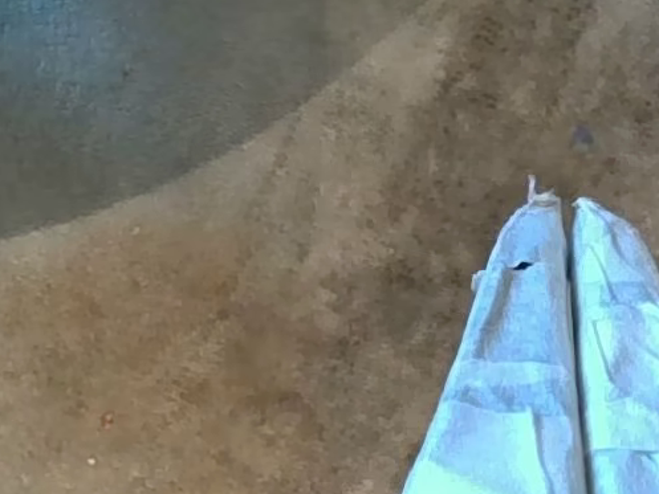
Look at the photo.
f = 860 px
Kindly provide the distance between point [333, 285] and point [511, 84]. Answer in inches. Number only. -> 7
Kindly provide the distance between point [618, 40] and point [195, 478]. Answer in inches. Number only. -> 16
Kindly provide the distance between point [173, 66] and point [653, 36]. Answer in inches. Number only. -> 13
